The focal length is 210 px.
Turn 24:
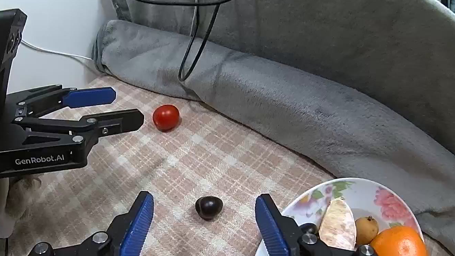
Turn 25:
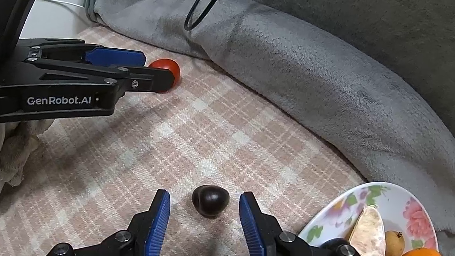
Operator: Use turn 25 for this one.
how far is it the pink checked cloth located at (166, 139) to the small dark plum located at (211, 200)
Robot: 6.8 centimetres
